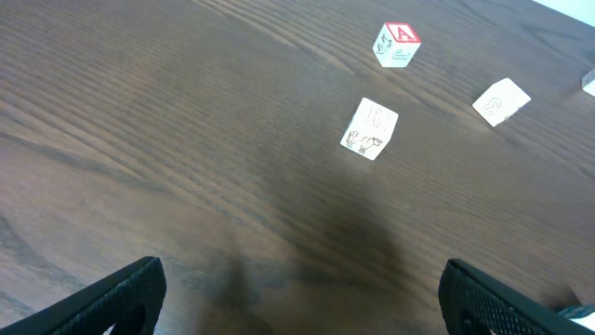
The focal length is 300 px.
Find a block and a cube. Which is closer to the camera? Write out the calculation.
Block: pixel (368, 133), depth ≈ 21.9 cm
Cube: pixel (505, 98), depth ≈ 27.9 cm
Depths: 21.9 < 27.9
Closer: block
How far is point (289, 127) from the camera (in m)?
0.240
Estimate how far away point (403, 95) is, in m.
0.289
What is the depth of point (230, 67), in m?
0.258
